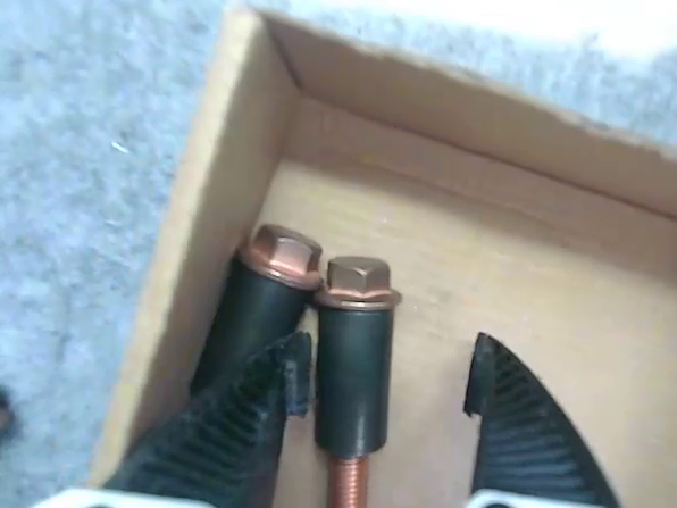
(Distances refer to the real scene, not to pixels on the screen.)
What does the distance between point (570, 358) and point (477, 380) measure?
41 mm

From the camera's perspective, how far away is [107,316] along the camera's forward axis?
13.5 centimetres

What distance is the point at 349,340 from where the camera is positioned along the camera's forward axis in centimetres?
11.8

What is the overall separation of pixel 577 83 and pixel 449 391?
0.09 meters

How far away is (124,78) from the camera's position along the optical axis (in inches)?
5.11

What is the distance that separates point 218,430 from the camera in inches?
3.63

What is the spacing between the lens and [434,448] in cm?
13.8

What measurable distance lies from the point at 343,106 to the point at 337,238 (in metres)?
0.03

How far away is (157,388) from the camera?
0.289 ft

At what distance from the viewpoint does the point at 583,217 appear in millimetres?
133

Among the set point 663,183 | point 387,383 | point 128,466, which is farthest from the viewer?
point 387,383

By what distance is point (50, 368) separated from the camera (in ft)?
0.45

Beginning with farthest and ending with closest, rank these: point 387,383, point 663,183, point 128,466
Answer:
point 387,383
point 663,183
point 128,466

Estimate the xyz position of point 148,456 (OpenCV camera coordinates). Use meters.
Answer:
(-0.031, 0.033, 0.084)

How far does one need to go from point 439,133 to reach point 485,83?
4.0 cm

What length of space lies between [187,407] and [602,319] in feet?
0.35

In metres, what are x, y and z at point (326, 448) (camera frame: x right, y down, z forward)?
(-0.003, 0.046, 0.122)

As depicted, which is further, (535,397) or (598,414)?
(598,414)

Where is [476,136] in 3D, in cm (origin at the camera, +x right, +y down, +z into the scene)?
(3.1, -2.6, 11.4)

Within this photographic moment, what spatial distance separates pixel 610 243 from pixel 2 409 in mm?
159

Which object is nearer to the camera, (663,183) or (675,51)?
(663,183)

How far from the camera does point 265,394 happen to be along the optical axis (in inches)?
4.04

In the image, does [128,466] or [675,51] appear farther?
[675,51]
